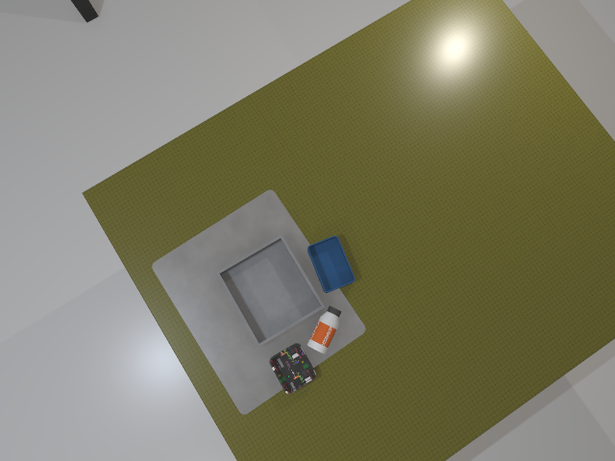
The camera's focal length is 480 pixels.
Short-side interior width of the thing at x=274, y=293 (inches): 6.1
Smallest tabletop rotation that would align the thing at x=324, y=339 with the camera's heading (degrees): 23
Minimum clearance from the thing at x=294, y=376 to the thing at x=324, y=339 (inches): 0.5
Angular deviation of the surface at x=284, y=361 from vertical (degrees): 90
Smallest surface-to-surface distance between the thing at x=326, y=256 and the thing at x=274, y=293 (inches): 0.7
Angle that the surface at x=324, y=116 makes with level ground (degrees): 0
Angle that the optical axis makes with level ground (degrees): 79
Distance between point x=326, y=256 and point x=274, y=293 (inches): 5.6
